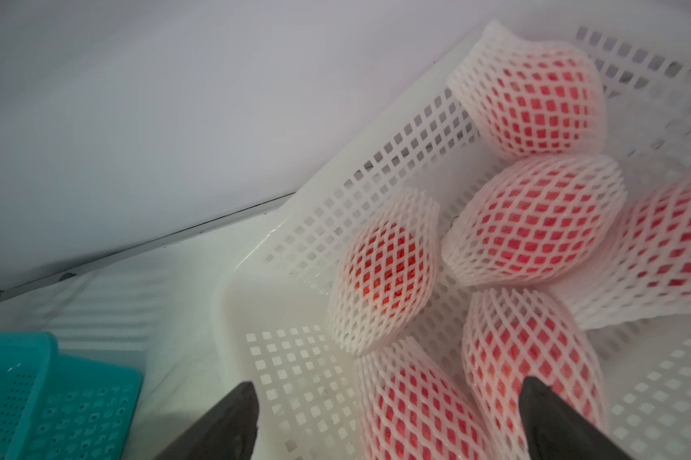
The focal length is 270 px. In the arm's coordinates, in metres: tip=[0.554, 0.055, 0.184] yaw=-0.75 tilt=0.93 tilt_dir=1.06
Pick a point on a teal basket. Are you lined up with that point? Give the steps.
Teal basket: pixel (68, 400)
Going straight down, the gripper lands at: (429, 385)
Offset right in the image ≈ -0.333 m
Offset up in the image ≈ -0.017 m
Image right, in the arm's axes = (cos(yaw), sin(yaw)) = (cos(-0.75), sin(-0.75)) = (0.732, -0.682)
Image up, in the arm's axes = (-sin(yaw), cos(yaw)) = (0.682, 0.732)
Move = offset right * image right + offset up * image up = -0.333 * (0.732, -0.682) + (-0.017) * (0.682, 0.732) = (-0.255, 0.215) m
Goal = tip + move = (0.554, 0.055) + (-0.255, 0.215) = (0.299, 0.270) m
Length of the move = sqrt((-0.255)^2 + 0.215^2) = 0.334 m
Lined up (within 0.02 m)? 0.334 >= 0.02, so no
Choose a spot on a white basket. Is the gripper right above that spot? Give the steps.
White basket: pixel (665, 412)
Going straight down, the gripper lands at: (429, 385)
Offset right in the image ≈ 0.135 m
Offset up in the image ≈ -0.013 m
Image right, in the arm's axes = (cos(yaw), sin(yaw)) = (cos(-0.75), sin(-0.75)) = (0.732, -0.682)
Image up, in the arm's axes = (-sin(yaw), cos(yaw)) = (0.682, 0.732)
Move = offset right * image right + offset up * image up = 0.135 * (0.732, -0.682) + (-0.013) * (0.682, 0.732) = (0.090, -0.102) m
Goal = tip + move = (0.554, 0.055) + (0.090, -0.102) = (0.644, -0.047) m
Length of the move = sqrt(0.090^2 + (-0.102)^2) = 0.136 m
Lined up (within 0.02 m)? 0.136 >= 0.02, so no
